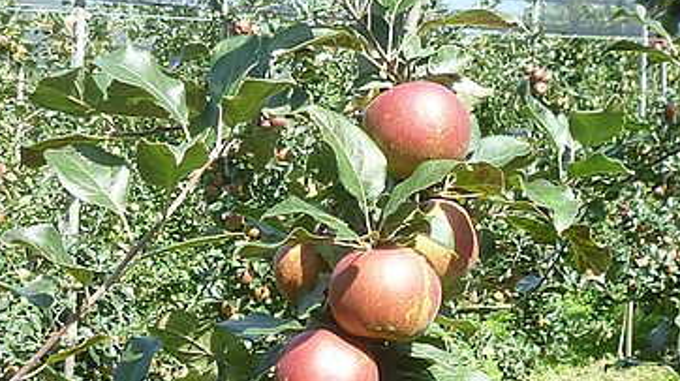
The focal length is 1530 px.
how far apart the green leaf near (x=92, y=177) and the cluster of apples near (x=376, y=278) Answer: Measured in 3D, the distance from the green leaf near (x=92, y=177) to the cluster of apples near (x=376, y=278) is 20.8 centimetres.
